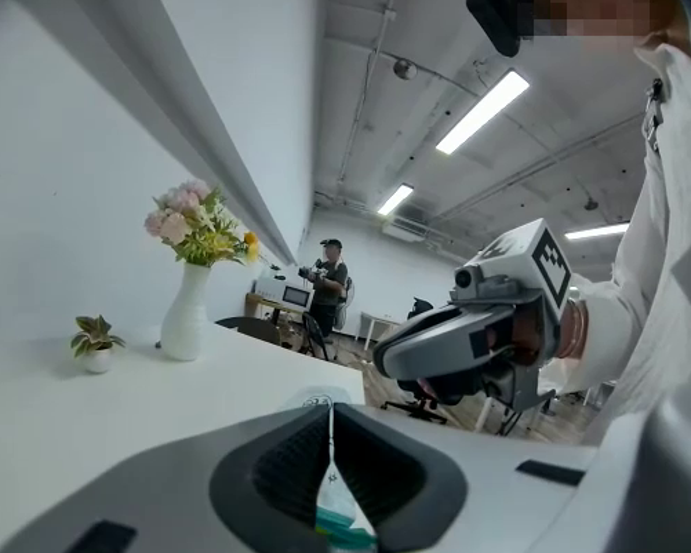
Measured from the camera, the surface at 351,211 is 200 in away.
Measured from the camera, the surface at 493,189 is 119 in away.
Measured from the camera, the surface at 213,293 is 47 in away.
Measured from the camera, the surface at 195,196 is 12 in away.
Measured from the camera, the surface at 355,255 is 195 in away.
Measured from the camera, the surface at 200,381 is 11 in away.
